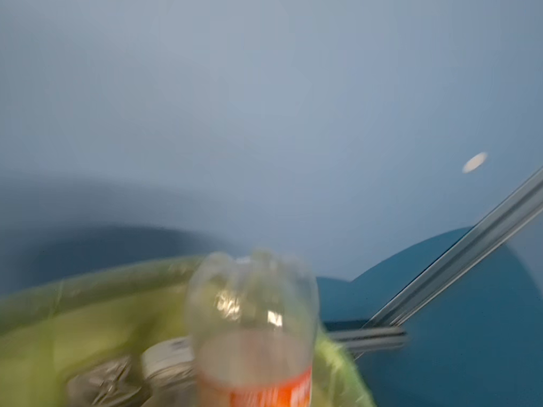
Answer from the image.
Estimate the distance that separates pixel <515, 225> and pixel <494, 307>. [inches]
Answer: Approximately 4.7 in
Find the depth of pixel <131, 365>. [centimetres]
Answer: Approximately 24.6 cm
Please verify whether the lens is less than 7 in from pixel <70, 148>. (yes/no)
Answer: No
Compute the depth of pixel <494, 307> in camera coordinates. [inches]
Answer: Approximately 23.5 in
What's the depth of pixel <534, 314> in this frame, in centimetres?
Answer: Approximately 55.7 cm
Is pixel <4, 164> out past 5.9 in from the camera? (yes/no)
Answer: Yes
